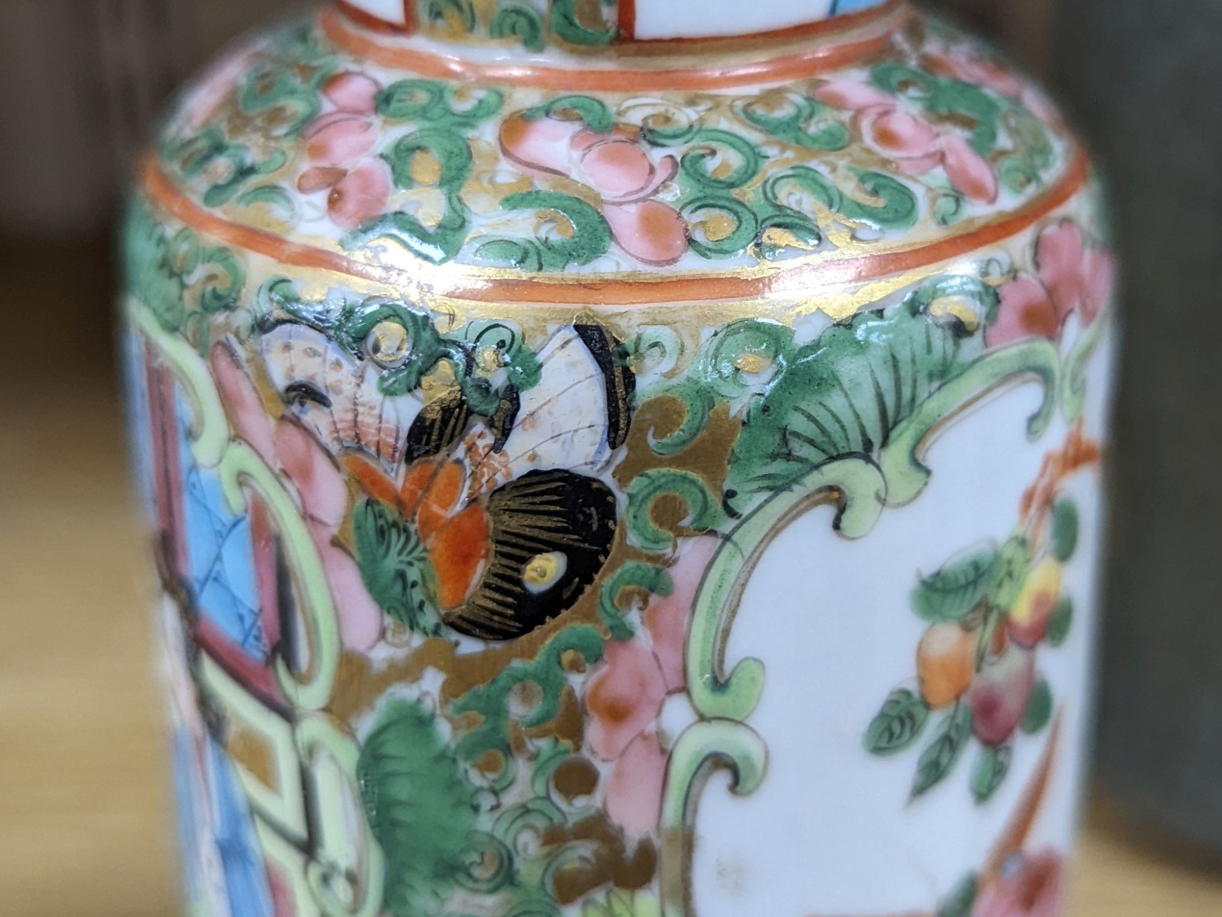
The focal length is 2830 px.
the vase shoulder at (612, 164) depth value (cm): 27
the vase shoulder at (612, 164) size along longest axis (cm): 9
